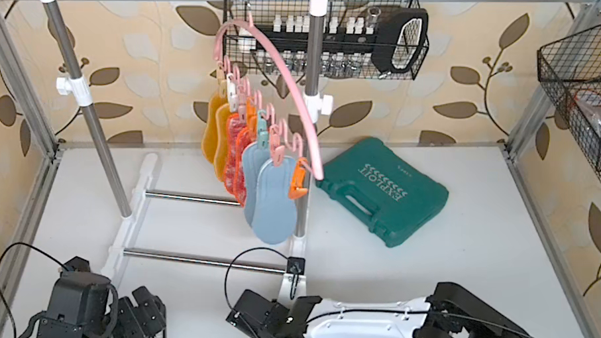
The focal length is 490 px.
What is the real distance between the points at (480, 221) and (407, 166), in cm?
19.8
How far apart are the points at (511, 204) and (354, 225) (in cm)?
37.5
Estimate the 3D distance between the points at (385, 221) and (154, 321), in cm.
56.2
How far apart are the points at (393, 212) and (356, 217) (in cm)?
7.9
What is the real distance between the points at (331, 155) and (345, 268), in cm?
29.3
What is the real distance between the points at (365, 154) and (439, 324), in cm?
67.4
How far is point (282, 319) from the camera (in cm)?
72.7
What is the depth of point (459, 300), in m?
0.527
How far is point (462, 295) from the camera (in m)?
0.527
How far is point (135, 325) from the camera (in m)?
0.652
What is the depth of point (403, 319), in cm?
54.2
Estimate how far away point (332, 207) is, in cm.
110.3
